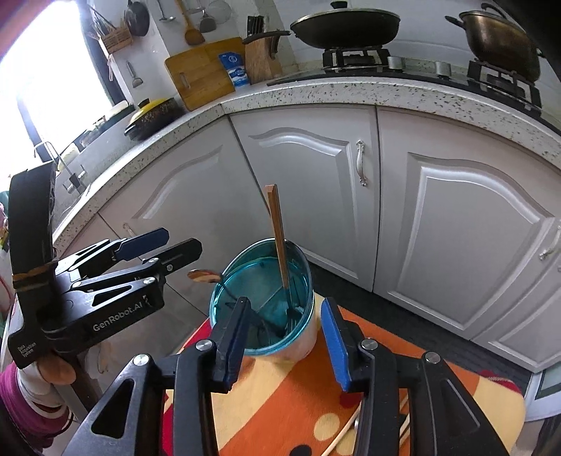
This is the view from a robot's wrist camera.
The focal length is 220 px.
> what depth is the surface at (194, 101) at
Maybe 66.7 cm.
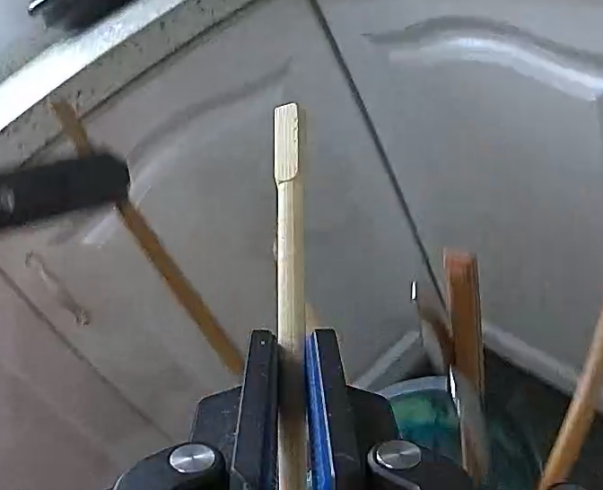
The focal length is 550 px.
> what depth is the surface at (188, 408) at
Maybe 71.4 cm.
